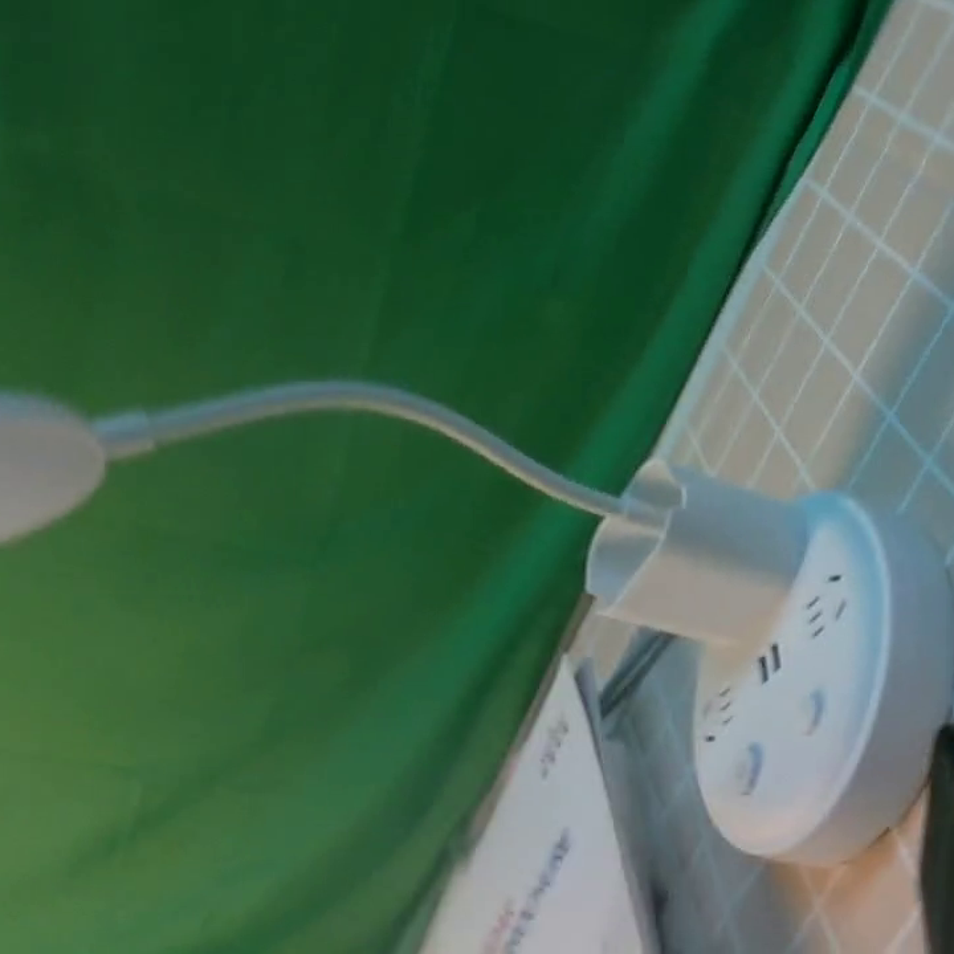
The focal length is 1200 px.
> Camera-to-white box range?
55.5 cm.
